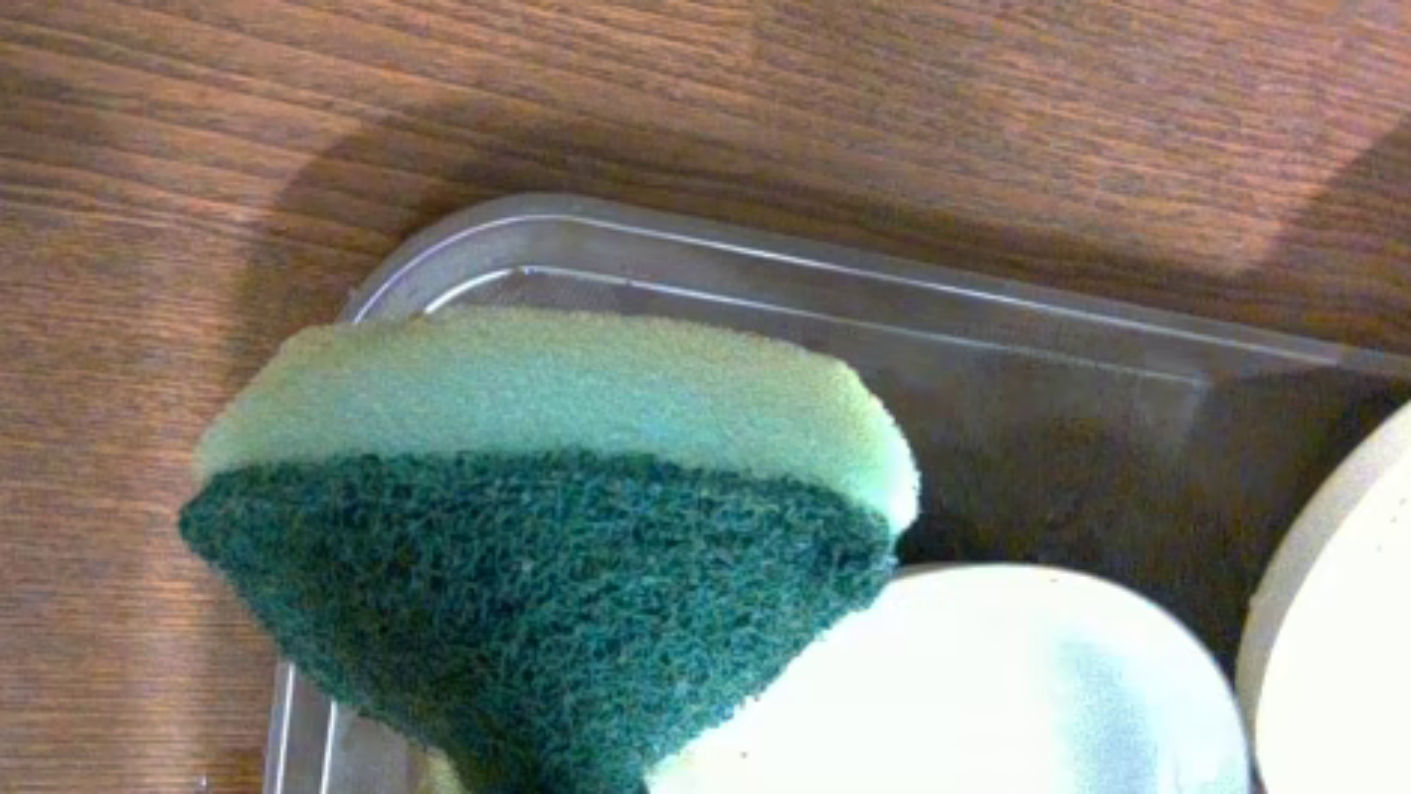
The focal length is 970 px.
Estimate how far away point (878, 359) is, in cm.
22.8
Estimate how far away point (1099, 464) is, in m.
0.254
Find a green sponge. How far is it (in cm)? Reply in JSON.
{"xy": [544, 511], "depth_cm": 7.2}
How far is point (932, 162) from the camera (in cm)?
21.9
